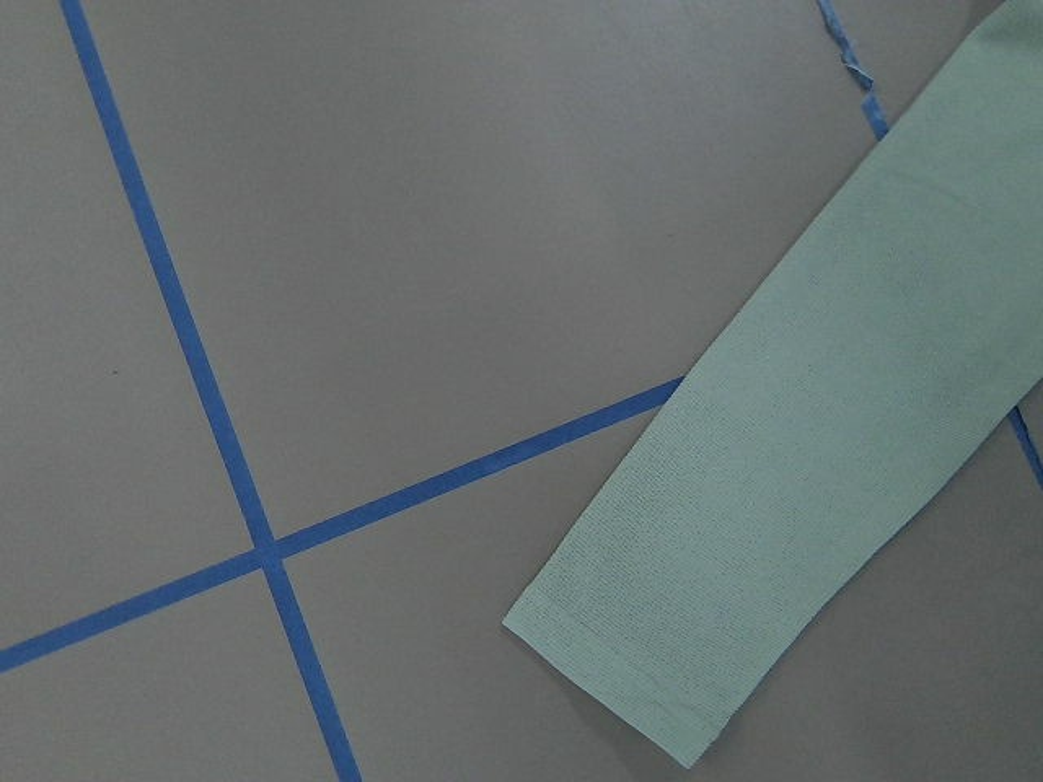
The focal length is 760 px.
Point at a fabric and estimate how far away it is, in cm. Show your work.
Position in the image: (885, 346)
Endpoints: (753, 296), (959, 467)
Size in pixels = sqrt((959 - 753)^2 + (467 - 296)^2) = 268 px
Real size: about 14.4 cm
Depth = focal length * real size / size in pixels = 760 * 14.4 / 268 = 40.8 cm
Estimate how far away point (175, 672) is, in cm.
36.2
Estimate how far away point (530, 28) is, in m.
0.425
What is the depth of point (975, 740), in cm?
39.1
